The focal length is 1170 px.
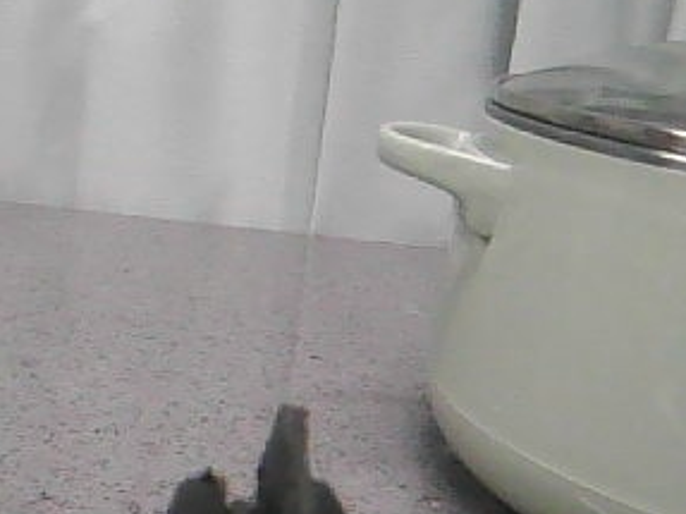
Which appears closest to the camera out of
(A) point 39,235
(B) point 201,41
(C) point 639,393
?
(C) point 639,393

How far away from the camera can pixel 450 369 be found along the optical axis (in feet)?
1.297

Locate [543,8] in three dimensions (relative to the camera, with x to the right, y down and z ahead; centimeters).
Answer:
(12.6, -15.7, 76.1)

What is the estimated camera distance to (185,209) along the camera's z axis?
0.784 m

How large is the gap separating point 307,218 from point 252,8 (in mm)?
143

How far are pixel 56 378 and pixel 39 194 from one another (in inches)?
12.70

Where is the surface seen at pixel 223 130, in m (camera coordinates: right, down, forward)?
(-0.079, -0.083, 0.772)

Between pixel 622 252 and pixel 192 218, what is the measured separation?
49.1 cm

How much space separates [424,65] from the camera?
0.771 meters

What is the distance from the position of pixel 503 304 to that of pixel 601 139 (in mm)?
60

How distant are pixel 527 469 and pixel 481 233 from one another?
76 mm

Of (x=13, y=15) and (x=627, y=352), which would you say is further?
(x=13, y=15)

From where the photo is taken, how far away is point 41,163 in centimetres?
76.1

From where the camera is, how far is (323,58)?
0.760m

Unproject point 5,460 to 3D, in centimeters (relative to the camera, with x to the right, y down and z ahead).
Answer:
(-11.4, 6.9, 38.8)

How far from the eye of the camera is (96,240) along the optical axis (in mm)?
701

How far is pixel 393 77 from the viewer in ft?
2.523

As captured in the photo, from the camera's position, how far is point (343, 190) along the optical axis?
0.787 meters

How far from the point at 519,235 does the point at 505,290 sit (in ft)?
0.059

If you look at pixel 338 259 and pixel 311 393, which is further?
pixel 338 259

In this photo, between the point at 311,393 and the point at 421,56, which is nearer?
the point at 311,393

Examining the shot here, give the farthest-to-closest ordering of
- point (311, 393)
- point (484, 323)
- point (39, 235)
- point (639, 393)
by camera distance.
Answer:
1. point (39, 235)
2. point (311, 393)
3. point (484, 323)
4. point (639, 393)

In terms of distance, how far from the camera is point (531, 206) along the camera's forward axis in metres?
0.357
